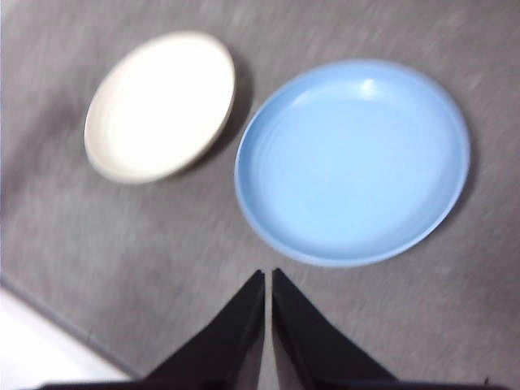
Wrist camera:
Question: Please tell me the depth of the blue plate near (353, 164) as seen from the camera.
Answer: 339 millimeters

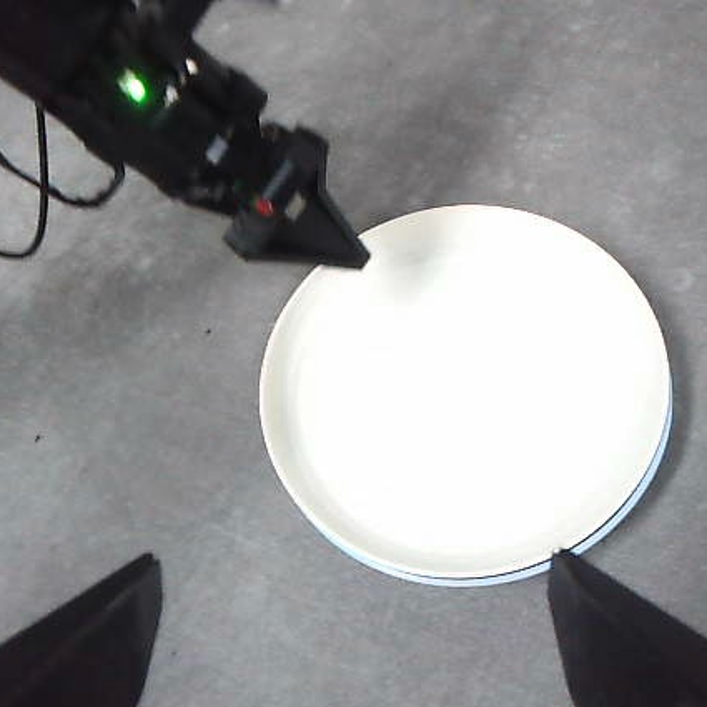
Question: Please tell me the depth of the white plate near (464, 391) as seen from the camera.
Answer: 404 millimeters

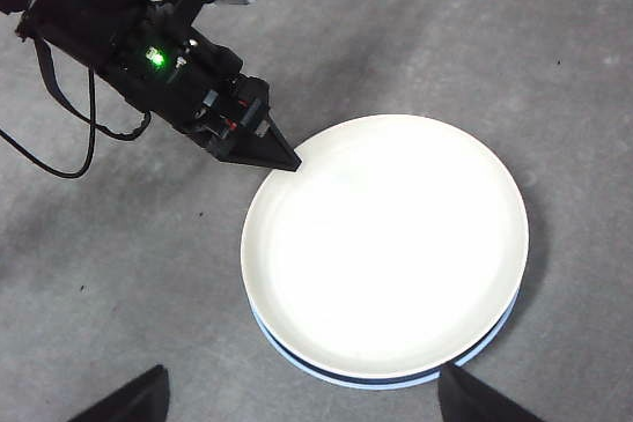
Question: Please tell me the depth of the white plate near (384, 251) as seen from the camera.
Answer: 397 millimeters

